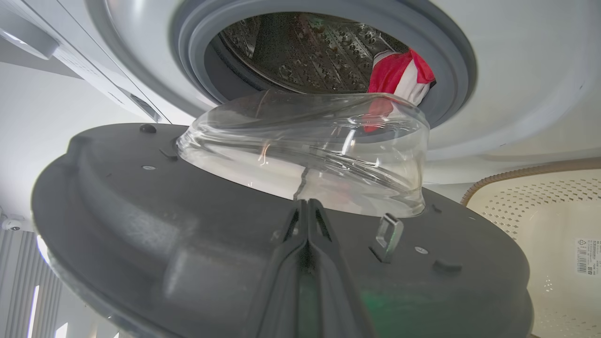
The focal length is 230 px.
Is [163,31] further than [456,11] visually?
Yes

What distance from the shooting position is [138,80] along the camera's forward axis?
289 mm

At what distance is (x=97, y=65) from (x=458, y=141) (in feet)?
1.604

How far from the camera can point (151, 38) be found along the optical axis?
219mm

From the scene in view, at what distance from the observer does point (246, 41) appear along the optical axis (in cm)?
36.3

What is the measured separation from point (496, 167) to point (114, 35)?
0.558 meters

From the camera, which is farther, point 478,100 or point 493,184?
point 493,184

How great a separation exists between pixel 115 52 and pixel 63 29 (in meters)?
0.046

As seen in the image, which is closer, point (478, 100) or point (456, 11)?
point (456, 11)

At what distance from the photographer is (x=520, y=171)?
0.345 meters

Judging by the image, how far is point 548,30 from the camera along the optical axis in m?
0.131

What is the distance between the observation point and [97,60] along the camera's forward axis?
0.852 feet

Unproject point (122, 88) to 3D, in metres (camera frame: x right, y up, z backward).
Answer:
(-0.265, 0.118, -0.339)

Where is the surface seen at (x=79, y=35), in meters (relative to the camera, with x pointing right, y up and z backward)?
(-0.217, 0.130, -0.216)

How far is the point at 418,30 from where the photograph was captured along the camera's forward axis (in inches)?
6.08

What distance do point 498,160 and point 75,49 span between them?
58.6 centimetres

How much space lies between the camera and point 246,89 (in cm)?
36.5
